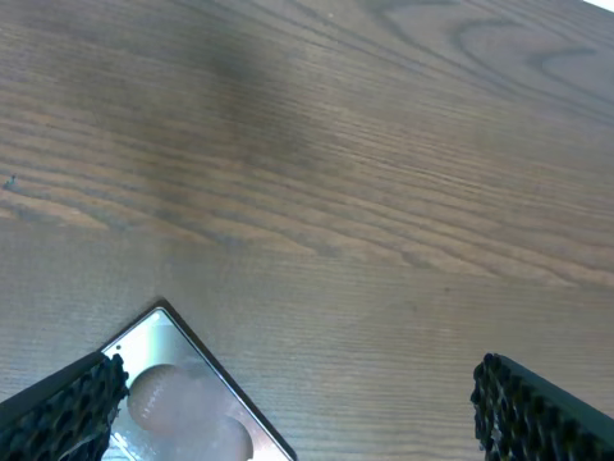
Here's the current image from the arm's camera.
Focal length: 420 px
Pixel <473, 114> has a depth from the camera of 424 millimeters.
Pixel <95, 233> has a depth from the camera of 294 millimeters.
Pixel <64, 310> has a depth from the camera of 280 millimeters.
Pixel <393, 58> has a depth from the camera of 402 millimeters.
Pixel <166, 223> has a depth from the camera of 311 millimeters.
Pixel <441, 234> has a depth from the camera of 388 millimeters.
